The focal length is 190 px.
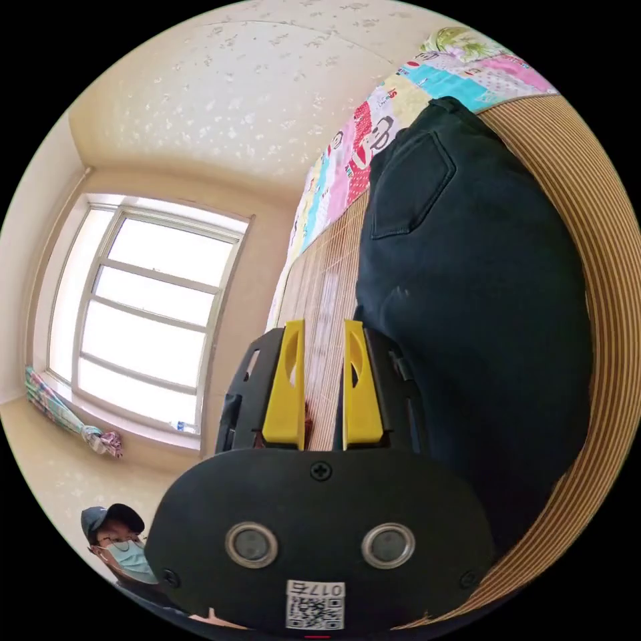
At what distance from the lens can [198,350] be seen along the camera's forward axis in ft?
4.01

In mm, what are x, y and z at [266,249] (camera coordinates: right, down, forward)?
(-413, -581, 1286)

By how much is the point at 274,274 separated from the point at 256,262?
15.6cm

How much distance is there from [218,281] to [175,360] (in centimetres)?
69.5

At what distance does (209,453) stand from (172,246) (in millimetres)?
1683

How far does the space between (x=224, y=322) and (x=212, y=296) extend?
28.7 cm

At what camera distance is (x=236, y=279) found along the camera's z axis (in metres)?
1.21

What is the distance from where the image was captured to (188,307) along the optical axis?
3.946 ft

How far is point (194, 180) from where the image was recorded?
3.350 feet

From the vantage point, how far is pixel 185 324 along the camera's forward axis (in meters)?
1.17

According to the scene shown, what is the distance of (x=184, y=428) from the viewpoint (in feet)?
3.58

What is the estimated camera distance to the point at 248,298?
124.1 cm

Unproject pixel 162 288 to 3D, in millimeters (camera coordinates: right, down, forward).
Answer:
(-1237, -305, 1113)

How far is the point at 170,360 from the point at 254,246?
1078mm

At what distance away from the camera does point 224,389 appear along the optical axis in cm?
117.5

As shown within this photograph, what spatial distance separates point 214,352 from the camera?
115.0 centimetres

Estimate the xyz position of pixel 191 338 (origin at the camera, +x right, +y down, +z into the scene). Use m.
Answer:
(-0.987, 0.080, 1.204)

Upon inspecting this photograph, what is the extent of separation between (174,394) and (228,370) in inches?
21.26
